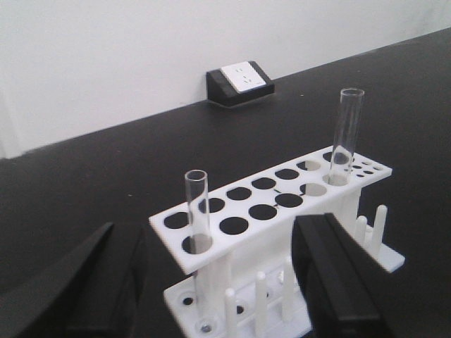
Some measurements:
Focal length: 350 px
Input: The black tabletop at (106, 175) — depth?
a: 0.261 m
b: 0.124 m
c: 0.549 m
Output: c
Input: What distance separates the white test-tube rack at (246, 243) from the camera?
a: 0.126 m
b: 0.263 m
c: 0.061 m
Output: b
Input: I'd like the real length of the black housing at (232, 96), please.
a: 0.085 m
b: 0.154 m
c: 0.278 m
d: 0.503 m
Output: b
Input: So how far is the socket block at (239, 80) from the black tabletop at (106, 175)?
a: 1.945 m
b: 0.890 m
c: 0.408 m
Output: c
